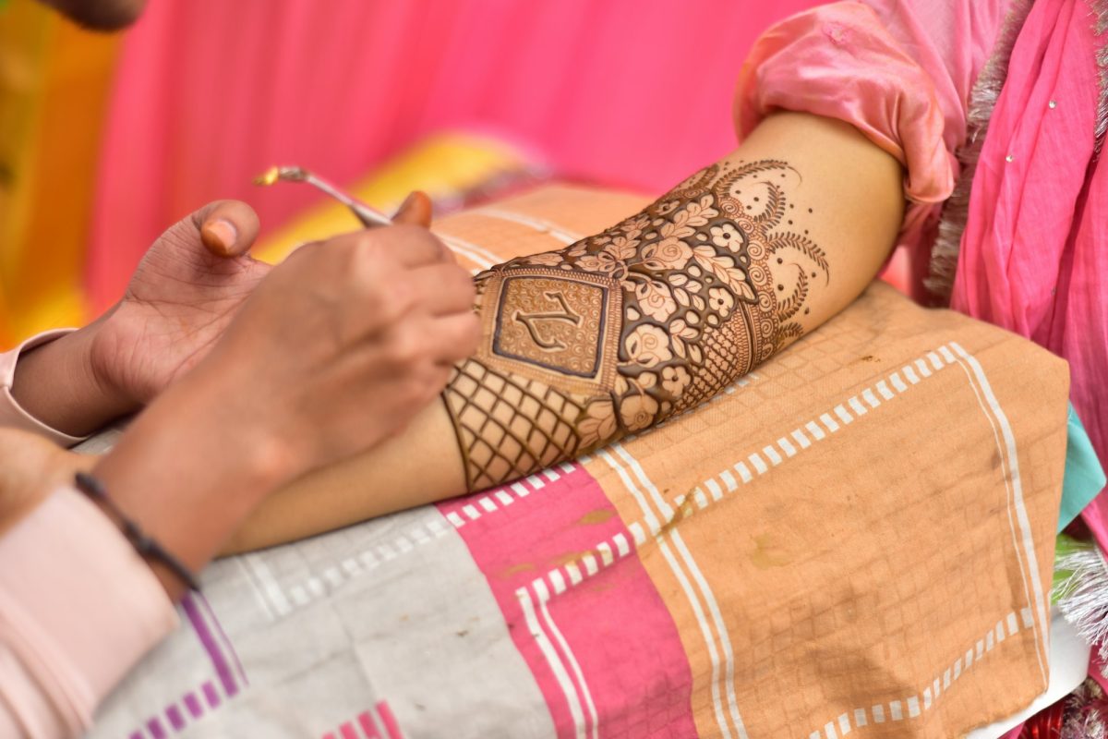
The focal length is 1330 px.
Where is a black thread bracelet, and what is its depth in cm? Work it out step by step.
Pixel: (135, 531)
Edge pixels: (77, 474), (198, 589)
Apparent size = √((198 − 77)² + (589 − 474)²) = 167 px
True size ≈ 6.0 cm
Distance from the camera = focal length × true size / apparent size = 1330 × 6.0 / 167 = 47.8 cm
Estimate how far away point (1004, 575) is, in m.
0.609
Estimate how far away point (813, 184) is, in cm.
62.1
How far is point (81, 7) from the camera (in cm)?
62.3
